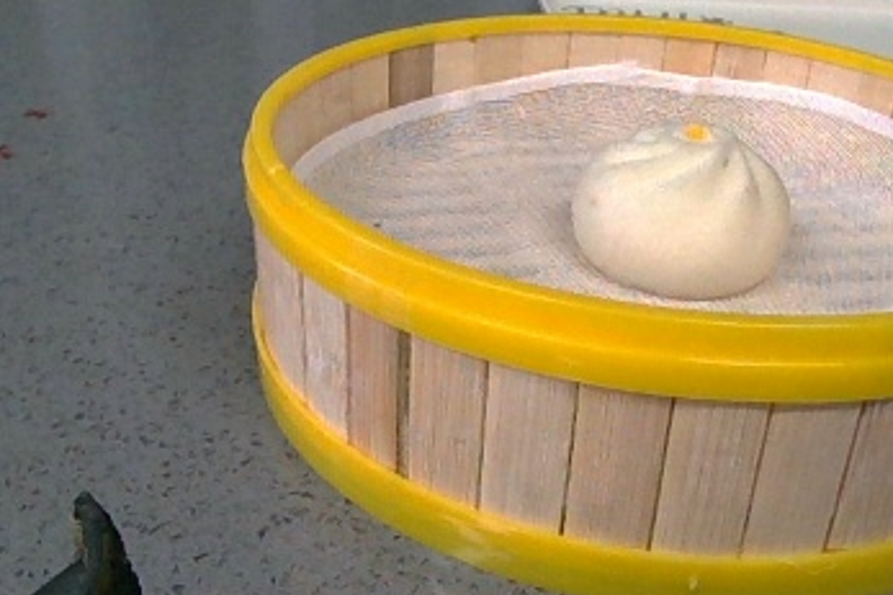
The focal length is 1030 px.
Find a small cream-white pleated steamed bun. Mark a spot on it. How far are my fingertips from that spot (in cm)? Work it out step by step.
Where the fingertips would meet: at (555, 579), depth ≈ 10.2 cm
Small cream-white pleated steamed bun: at (680, 207), depth ≈ 25.2 cm
Ahead = object depth − fingertip depth = 25.2 − 10.2 = 15.0 cm
Right of the fingertips ≈ 4.4 cm
Down from the fingertips ≈ -5.9 cm
Total distance = √(ahead² + right² + down²) = √(15.0² + 4.4² + (-5.9)²) = 16.7 cm
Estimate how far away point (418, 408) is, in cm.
20.6
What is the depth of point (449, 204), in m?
0.308
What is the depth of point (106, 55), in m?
0.536
